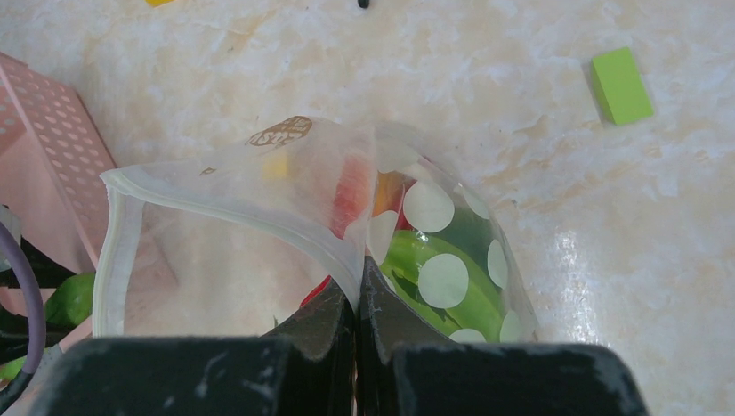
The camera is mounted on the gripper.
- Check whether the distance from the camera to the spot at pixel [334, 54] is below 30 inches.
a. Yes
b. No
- a. Yes
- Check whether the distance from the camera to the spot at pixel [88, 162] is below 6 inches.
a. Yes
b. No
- b. No
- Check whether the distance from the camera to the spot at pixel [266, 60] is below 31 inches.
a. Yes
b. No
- a. Yes
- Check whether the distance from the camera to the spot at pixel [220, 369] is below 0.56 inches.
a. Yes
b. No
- b. No
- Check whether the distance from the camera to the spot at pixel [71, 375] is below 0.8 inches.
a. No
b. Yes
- a. No
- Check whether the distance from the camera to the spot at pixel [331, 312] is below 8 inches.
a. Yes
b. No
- a. Yes
